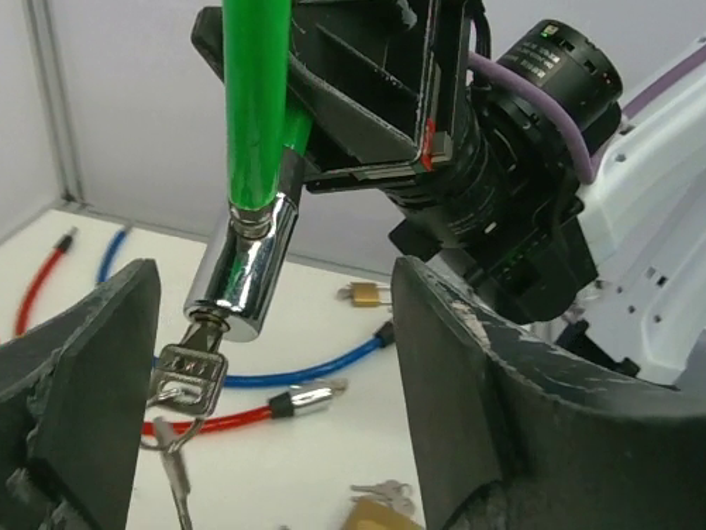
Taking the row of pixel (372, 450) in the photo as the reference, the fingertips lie above it.
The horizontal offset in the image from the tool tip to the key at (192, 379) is 0.8 inches to the left.
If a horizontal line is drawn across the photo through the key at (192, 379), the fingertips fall above it.
